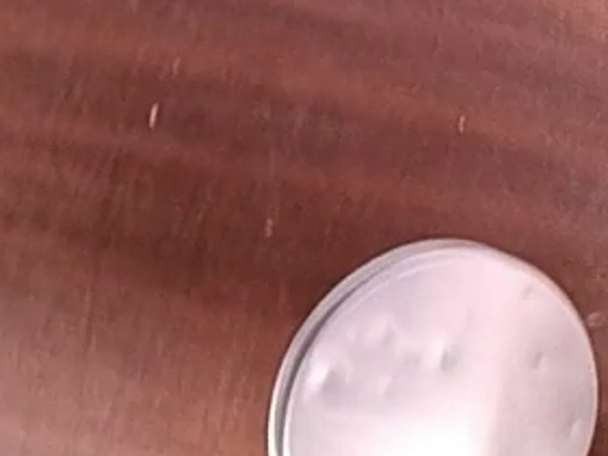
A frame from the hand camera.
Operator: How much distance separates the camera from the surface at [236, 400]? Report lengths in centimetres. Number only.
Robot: 17.2
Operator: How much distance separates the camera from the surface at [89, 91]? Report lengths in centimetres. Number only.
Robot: 16.4
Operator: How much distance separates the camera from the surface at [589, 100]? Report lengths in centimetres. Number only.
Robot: 19.5
